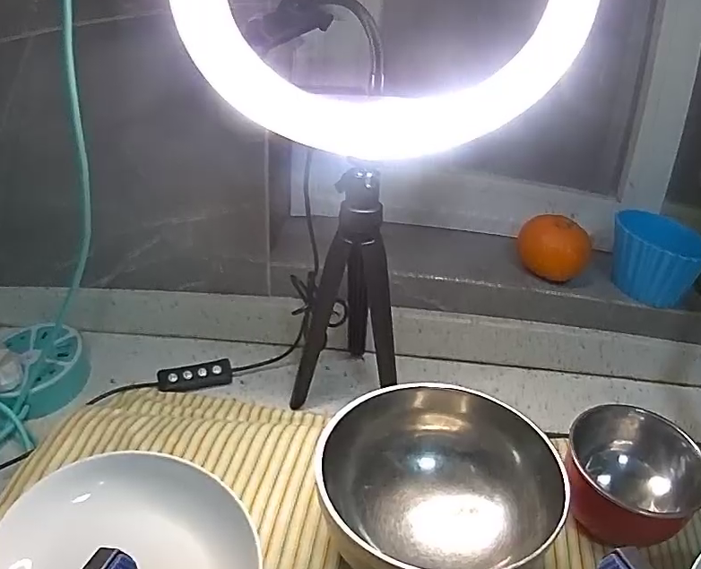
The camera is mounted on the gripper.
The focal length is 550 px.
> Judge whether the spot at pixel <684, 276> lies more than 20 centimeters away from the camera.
Yep
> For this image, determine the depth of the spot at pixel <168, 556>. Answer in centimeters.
I'd estimate 29.5 centimeters.
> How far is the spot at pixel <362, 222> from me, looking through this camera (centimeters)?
The depth is 39.9 centimeters.
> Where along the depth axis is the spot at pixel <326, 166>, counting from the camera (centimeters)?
That's 59.1 centimeters.
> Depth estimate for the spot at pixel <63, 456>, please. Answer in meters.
It's 0.354 meters away.
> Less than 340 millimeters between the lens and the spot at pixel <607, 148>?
Nope
